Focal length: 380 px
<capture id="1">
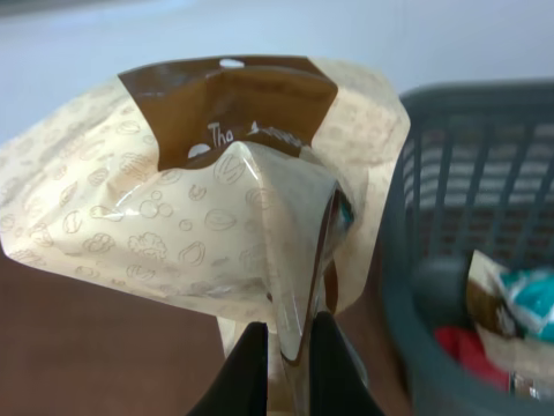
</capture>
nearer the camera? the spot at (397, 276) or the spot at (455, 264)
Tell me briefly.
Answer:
Should be the spot at (397, 276).
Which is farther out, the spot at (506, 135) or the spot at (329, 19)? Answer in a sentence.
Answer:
The more distant is the spot at (329, 19).
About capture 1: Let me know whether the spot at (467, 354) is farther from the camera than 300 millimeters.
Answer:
Yes.
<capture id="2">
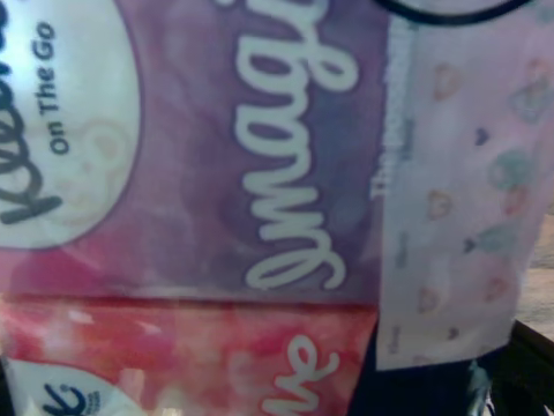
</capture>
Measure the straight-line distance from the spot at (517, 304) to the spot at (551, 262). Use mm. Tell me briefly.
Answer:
Close to 16 millimeters.
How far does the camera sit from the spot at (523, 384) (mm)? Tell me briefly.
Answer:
Depth: 79 millimeters.
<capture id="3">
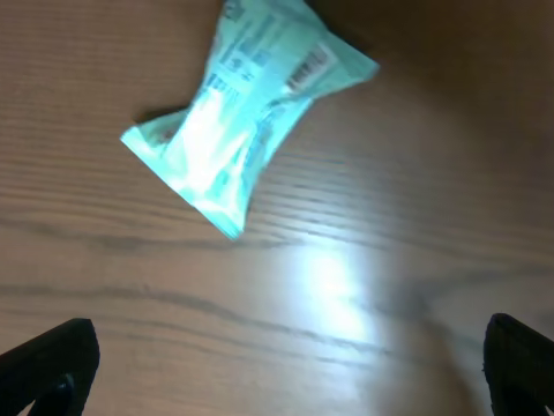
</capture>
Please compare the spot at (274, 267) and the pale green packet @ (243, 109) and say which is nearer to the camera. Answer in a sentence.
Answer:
I'd say the pale green packet @ (243, 109).
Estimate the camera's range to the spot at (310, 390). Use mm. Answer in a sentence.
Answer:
The depth is 271 millimeters.
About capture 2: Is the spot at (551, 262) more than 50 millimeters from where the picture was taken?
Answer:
Yes.
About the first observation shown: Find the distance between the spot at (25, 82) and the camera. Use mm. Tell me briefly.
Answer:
Estimated at 522 millimeters.
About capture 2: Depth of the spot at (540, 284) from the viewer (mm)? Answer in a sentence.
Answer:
Its depth is about 114 millimeters.
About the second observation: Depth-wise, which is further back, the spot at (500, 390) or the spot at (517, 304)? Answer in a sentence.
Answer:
The spot at (517, 304) is further away.
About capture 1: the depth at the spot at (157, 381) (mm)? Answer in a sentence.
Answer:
It's roughly 493 millimeters from the lens.
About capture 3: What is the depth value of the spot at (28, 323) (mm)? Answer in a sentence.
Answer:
Its depth is about 291 millimeters.
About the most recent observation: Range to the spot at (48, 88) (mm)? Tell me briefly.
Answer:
Maybe 232 millimeters.
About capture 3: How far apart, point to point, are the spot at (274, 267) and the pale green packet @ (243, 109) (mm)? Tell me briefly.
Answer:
Around 108 millimeters.
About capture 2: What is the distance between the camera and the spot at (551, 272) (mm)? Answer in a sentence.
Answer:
It's 113 millimeters away.
